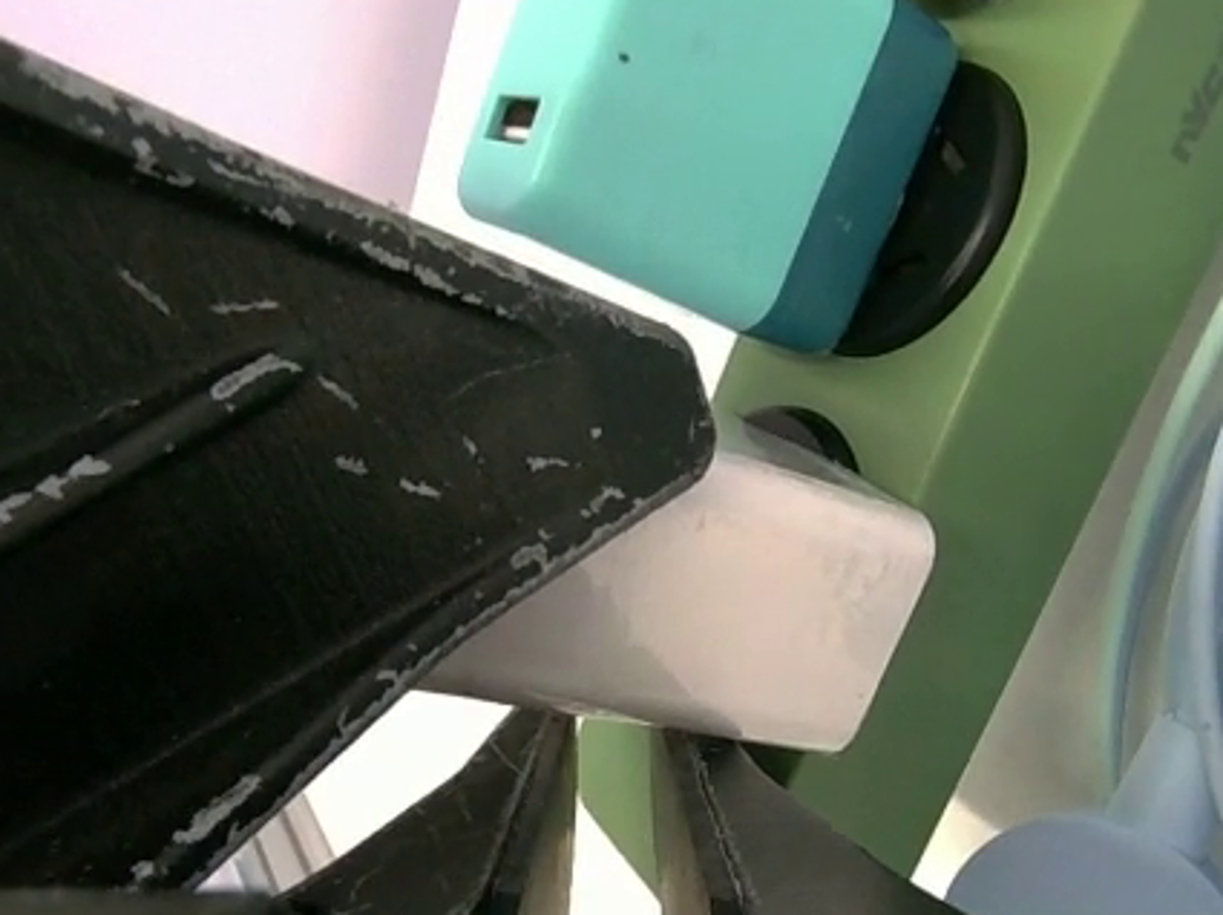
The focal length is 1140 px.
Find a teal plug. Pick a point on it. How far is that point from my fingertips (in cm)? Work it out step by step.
Where the fingertips would meet: pixel (613, 710), depth ≈ 14.9 cm
Teal plug: pixel (712, 96), depth ≈ 11.7 cm
Forward = object depth - fingertip depth = 11.7 - 14.9 = -3.2 cm
Right of the fingertips ≈ 1.1 cm
Down from the fingertips ≈ -6.8 cm
Distance = √(forward² + right² + down²) = √((-3.2)² + 1.1² + (-6.8)²) = 7.6 cm
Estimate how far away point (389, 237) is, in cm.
7.5
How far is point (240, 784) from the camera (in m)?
0.07
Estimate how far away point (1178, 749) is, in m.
0.13
